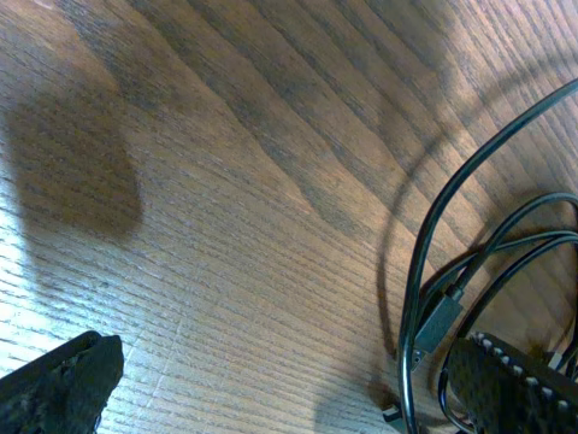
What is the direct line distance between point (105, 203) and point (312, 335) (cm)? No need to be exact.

10 cm

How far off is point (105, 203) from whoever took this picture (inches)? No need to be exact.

5 in

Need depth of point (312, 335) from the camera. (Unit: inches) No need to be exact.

6 in

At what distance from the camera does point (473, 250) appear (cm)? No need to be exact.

19 cm

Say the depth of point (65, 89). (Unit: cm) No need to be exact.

10 cm

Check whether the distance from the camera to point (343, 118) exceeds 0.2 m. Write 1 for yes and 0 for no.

0

